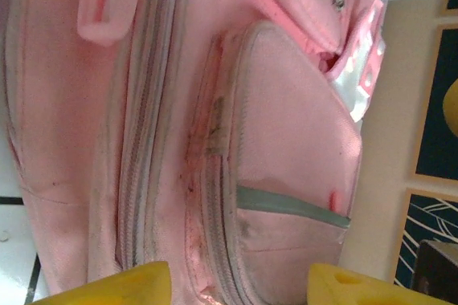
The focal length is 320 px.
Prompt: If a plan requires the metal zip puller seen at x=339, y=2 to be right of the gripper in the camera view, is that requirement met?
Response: Yes.

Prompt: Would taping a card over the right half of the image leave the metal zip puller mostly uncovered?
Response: No.

